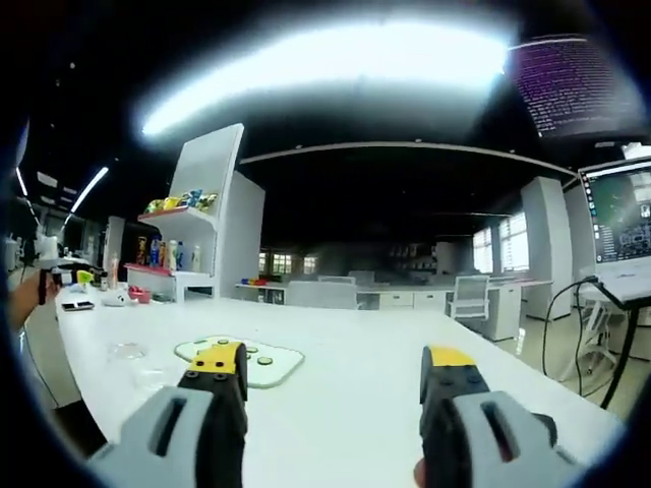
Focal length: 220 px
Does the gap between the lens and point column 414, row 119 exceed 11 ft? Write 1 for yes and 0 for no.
0

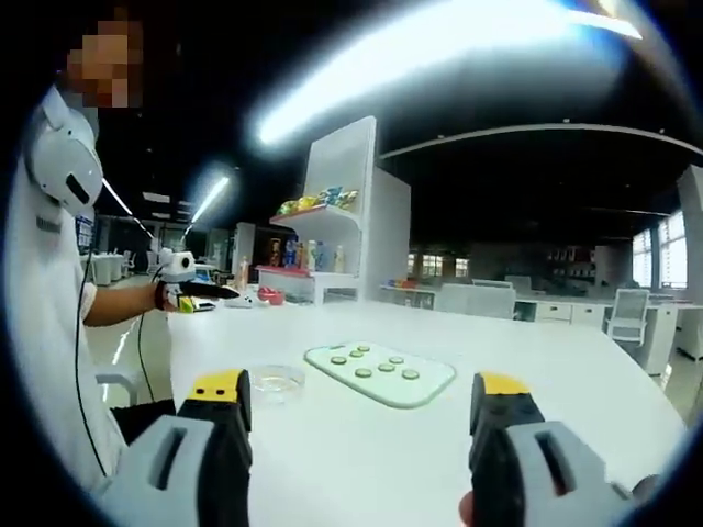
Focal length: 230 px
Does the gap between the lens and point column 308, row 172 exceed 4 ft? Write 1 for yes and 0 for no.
1

